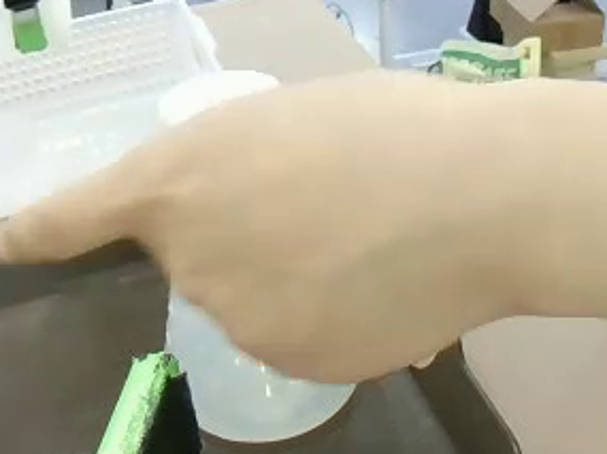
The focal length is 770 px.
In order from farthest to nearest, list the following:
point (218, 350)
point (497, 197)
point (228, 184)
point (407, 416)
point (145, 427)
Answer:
point (407, 416) > point (218, 350) > point (228, 184) > point (497, 197) > point (145, 427)

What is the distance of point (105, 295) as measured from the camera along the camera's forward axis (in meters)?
0.48

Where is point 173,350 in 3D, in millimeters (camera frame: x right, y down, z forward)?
(-63, 59, 364)

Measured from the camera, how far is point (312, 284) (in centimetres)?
18.3

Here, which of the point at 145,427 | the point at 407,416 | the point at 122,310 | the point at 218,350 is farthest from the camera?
the point at 122,310

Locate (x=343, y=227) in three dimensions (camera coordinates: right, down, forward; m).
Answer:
(0.009, 0.000, 0.178)

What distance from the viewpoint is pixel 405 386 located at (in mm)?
398

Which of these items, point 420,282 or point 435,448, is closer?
point 420,282

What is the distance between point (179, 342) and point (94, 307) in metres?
0.14

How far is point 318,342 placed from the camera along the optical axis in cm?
18.7

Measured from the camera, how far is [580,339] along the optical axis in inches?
16.39

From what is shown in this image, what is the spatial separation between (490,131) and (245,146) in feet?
0.19

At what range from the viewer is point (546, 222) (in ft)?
0.54

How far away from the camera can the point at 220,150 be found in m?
0.19

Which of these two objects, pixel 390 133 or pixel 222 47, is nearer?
pixel 390 133

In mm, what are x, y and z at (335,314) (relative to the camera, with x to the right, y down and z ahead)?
(7, 21, 183)

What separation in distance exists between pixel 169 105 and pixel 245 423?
0.513 feet

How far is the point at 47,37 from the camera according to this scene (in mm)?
554

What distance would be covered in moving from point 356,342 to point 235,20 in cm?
71.6

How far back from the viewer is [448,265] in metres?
0.17

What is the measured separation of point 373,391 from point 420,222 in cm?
24.2

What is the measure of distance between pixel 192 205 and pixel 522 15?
205.9 cm

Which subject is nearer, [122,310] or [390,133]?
[390,133]
